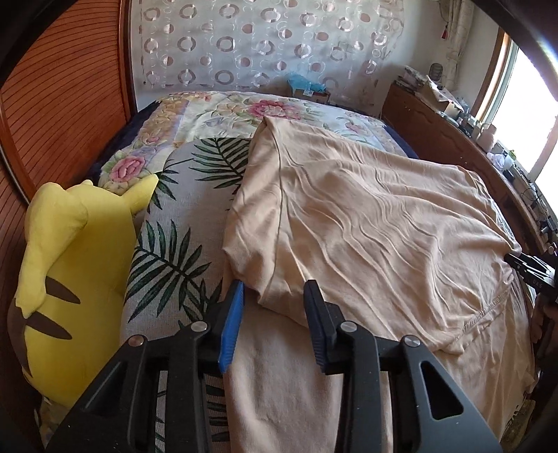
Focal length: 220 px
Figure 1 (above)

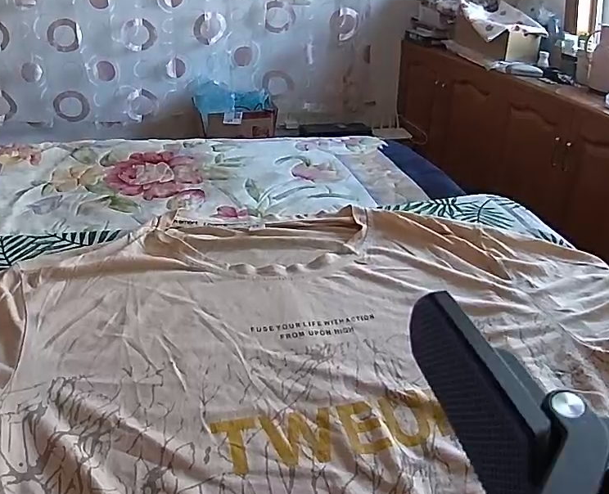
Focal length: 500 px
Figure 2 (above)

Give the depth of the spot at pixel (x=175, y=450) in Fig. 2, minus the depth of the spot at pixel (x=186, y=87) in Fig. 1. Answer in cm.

-110.5 cm

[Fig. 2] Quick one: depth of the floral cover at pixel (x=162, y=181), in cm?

123.4 cm

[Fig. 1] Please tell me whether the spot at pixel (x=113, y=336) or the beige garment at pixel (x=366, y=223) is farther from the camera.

The spot at pixel (x=113, y=336)

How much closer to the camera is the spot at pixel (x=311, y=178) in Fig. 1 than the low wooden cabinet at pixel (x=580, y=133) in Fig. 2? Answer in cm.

122.2 cm

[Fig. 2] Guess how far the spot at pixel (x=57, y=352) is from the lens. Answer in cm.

33.6 cm

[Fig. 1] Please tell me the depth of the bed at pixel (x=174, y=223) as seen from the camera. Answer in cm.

15.4 cm

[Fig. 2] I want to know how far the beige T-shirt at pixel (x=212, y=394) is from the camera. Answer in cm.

33.2 cm

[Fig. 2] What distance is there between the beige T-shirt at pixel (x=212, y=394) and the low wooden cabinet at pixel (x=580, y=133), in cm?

149.8 cm

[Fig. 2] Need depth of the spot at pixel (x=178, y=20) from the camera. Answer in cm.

189.2 cm

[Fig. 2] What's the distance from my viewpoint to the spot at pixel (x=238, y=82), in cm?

210.5 cm

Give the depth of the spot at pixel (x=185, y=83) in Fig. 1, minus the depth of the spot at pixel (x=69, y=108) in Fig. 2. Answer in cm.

-55.0 cm

